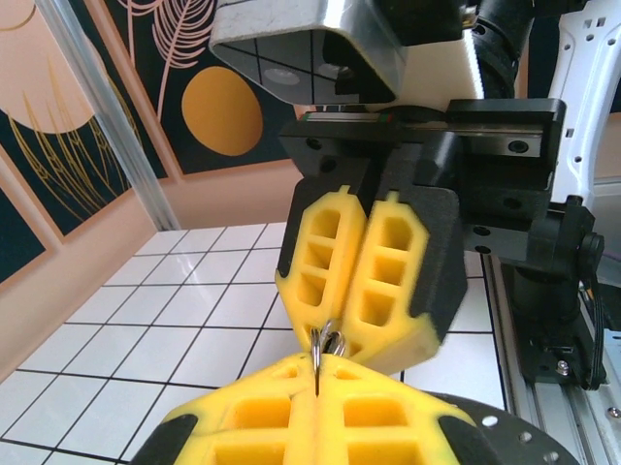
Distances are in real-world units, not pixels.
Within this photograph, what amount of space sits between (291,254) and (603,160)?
703mm

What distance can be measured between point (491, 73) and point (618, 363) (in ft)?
1.214

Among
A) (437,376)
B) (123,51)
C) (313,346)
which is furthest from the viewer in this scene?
(123,51)

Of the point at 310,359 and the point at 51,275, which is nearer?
the point at 310,359

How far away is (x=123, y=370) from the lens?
54.1 centimetres

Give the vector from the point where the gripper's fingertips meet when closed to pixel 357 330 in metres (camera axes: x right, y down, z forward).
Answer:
(0.014, -0.004, 0.027)

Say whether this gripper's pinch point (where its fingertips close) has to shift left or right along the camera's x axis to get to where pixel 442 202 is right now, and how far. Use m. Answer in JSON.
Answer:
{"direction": "right", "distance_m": 0.039}

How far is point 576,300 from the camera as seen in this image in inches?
15.73

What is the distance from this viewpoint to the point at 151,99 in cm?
79.9

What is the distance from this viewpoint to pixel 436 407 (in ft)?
0.218

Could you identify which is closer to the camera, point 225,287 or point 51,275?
point 225,287

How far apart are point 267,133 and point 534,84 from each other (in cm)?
47.1

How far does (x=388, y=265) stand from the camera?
12.2 centimetres

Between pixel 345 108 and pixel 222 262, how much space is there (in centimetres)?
60.8

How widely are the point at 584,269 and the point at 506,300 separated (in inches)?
5.02

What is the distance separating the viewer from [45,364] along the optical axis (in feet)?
1.948

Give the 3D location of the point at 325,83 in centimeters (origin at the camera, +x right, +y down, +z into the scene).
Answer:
(0.5, -4.3, 10.9)

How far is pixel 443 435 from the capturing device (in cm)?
5.9

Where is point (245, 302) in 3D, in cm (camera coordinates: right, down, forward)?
(-10.0, 10.7, 60.2)

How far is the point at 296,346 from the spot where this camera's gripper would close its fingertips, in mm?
419

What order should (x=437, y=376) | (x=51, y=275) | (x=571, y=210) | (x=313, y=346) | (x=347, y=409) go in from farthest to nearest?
(x=51, y=275), (x=437, y=376), (x=571, y=210), (x=313, y=346), (x=347, y=409)

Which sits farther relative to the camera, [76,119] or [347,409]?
[76,119]

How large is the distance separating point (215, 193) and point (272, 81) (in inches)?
31.59

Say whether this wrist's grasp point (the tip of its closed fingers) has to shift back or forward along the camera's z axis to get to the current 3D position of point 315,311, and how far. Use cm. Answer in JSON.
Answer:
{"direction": "forward", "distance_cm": 3.5}

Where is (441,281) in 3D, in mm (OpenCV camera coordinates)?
(40, 14, 115)

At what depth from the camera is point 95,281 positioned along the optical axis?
77.9 cm

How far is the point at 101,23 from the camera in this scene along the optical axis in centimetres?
73.8
